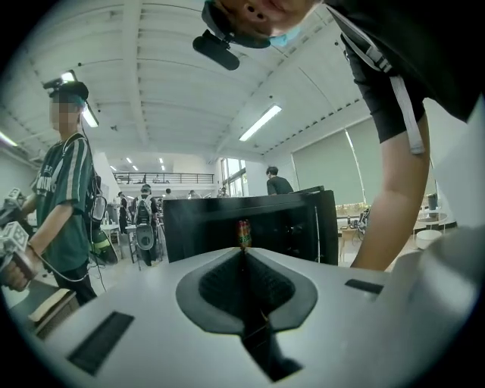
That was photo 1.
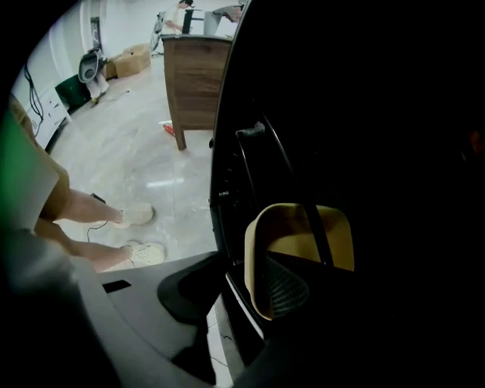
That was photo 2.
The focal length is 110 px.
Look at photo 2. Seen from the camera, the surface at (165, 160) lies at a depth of 83 centimeters.
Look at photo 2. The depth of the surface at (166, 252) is 63 centimeters.
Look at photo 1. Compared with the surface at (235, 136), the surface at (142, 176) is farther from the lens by 149 centimeters.
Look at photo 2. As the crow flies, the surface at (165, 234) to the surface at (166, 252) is 12 centimeters.
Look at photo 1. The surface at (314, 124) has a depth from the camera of 281 centimeters.
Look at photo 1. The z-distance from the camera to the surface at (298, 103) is 206 centimeters.
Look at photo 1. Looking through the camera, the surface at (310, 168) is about 337 centimeters away.
